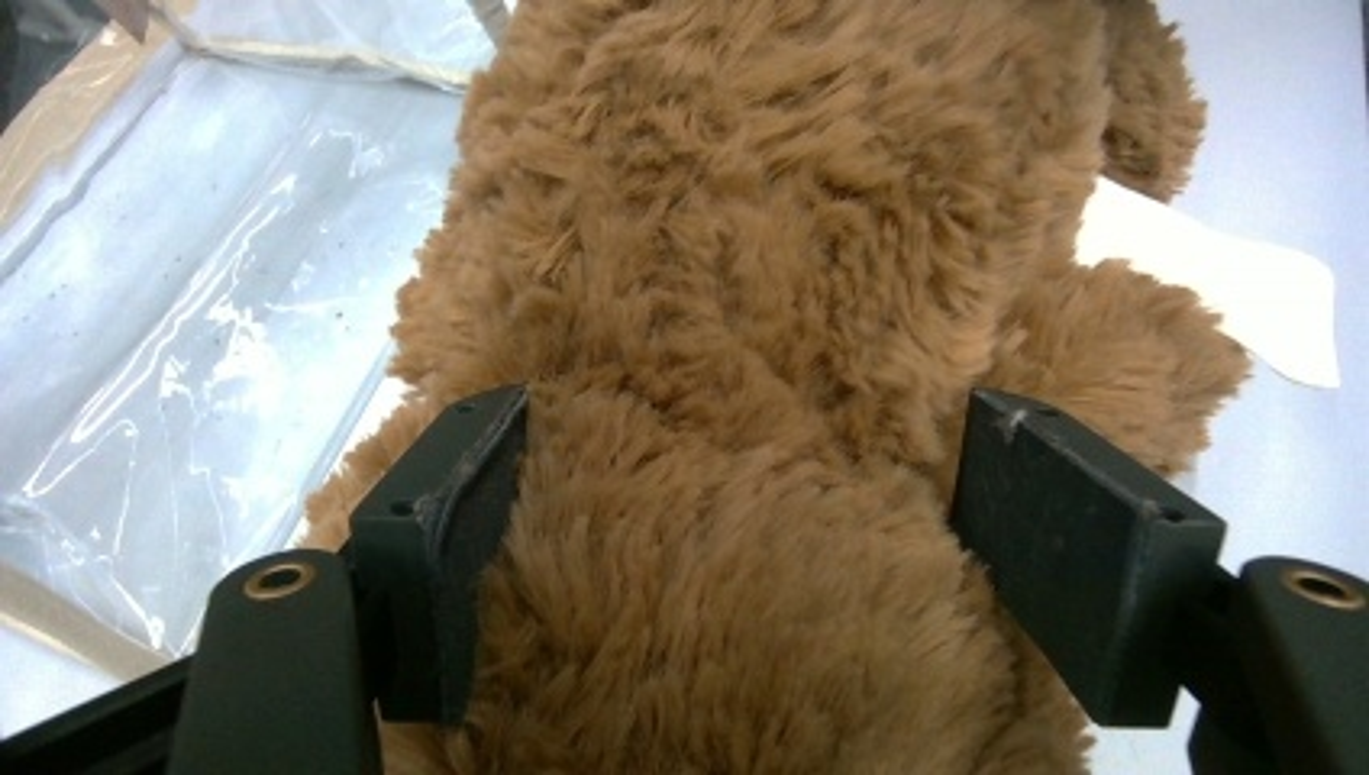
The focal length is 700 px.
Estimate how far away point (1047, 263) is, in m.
0.12
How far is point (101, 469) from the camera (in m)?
0.24
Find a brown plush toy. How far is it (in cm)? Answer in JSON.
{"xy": [760, 324], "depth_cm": 10.3}
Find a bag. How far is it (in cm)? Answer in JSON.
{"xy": [198, 292], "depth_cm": 27.1}
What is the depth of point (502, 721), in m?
0.08
